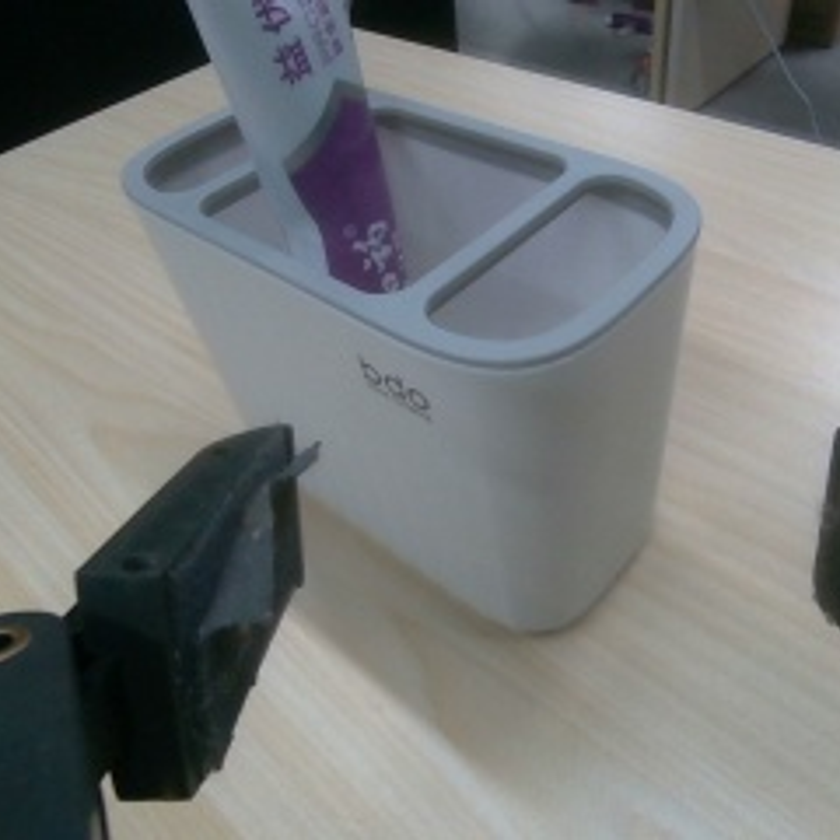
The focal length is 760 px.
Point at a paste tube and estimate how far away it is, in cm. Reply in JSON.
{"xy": [281, 47], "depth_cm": 15.7}
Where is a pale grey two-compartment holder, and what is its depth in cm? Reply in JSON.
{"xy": [477, 386], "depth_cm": 14.7}
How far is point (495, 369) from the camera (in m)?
0.144
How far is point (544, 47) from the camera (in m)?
2.099
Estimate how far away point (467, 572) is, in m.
0.214
